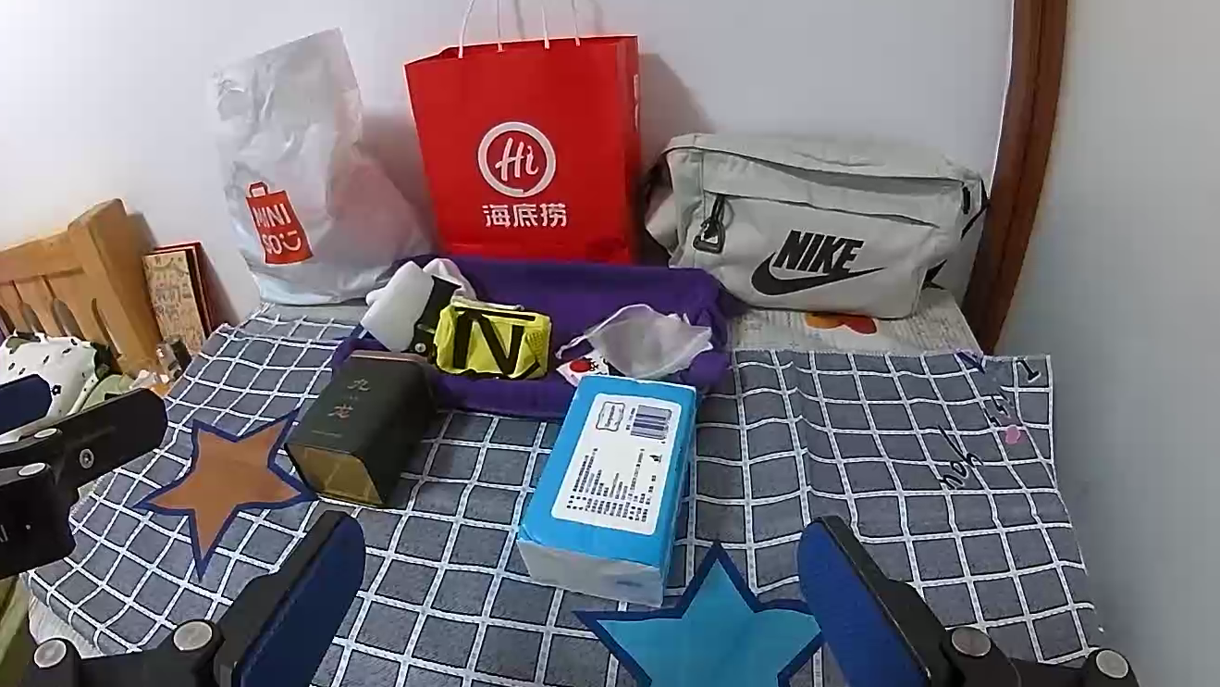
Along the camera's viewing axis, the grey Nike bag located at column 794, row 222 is 0.543 meters out.
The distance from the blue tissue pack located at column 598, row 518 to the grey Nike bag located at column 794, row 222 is 0.376 meters.
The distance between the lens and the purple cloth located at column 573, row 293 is 0.632 meters.
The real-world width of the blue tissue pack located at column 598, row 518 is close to 0.091 meters.
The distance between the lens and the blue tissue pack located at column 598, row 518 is 0.336 meters.
